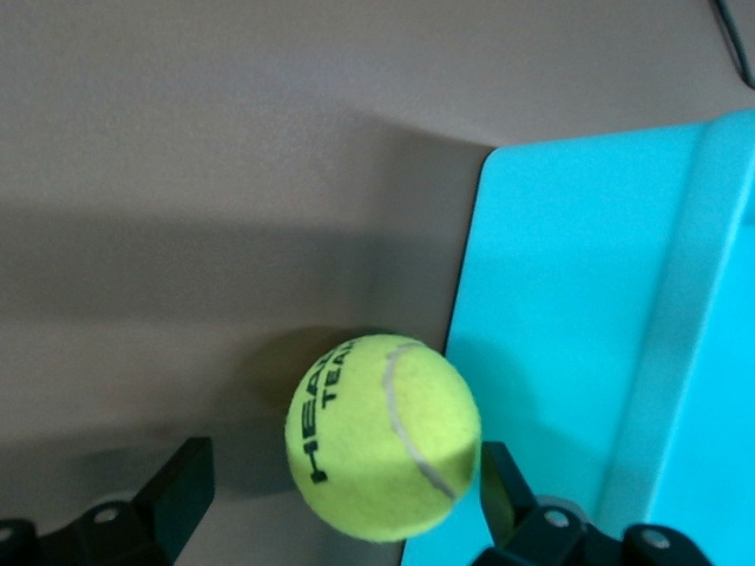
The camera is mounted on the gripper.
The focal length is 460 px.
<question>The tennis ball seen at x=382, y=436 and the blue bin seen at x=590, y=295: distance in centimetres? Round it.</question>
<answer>8 cm.</answer>
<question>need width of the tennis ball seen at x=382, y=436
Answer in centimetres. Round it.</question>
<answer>6 cm.</answer>
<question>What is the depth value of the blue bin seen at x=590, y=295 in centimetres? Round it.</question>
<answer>15 cm.</answer>
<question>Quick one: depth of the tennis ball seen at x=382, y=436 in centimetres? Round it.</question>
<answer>13 cm.</answer>
